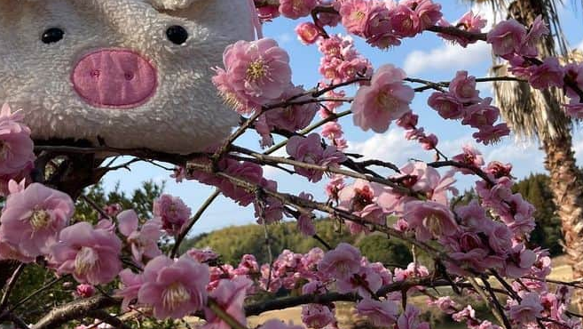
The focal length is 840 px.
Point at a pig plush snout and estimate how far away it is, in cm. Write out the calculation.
Location: (114, 78)
Edge pixels: (71, 76), (156, 81)
Size in the image = sqrt((156 - 71)^2 + (81 - 76)^2) = 85 px
Real size ≈ 4.0 cm
Distance from the camera = focal length * real size / size in the image = 840 * 4.0 / 85 = 39.5 cm
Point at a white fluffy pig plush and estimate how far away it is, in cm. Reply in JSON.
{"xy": [103, 34], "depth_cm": 41.2}
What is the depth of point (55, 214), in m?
0.31
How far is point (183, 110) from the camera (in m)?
0.40
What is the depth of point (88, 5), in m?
0.41
